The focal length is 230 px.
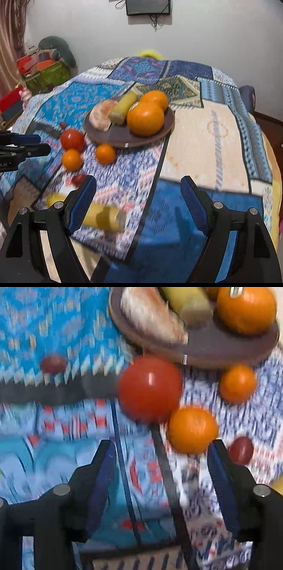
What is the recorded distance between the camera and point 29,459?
156 mm

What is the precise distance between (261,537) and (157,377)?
123mm

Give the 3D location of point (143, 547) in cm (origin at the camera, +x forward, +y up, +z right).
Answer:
(14.1, -8.0, 0.0)

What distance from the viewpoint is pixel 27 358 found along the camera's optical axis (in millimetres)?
199

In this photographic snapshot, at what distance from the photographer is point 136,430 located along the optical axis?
0.179 meters

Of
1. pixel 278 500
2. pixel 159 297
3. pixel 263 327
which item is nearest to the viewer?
pixel 278 500

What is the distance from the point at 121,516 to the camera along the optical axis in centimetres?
15.2

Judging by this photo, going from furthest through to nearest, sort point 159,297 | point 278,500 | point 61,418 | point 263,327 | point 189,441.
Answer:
1. point 159,297
2. point 263,327
3. point 61,418
4. point 189,441
5. point 278,500

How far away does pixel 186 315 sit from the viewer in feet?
0.672

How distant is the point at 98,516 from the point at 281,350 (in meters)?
0.257

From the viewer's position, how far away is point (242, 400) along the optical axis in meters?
0.183

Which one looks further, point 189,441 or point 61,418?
point 61,418

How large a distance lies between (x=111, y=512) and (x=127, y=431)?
2.43 inches

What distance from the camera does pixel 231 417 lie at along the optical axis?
0.189m

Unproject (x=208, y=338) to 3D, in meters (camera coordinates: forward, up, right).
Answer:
(0.217, 0.091, 0.067)

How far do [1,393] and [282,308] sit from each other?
0.369 metres

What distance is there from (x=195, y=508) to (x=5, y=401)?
17.3 cm

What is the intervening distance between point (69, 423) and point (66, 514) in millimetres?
113

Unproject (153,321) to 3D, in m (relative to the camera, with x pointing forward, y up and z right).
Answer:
(0.188, 0.093, 0.010)

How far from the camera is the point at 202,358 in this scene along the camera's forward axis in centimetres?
18.8

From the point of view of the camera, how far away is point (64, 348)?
205mm

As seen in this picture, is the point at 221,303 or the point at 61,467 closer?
the point at 61,467

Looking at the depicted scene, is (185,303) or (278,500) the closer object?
(278,500)
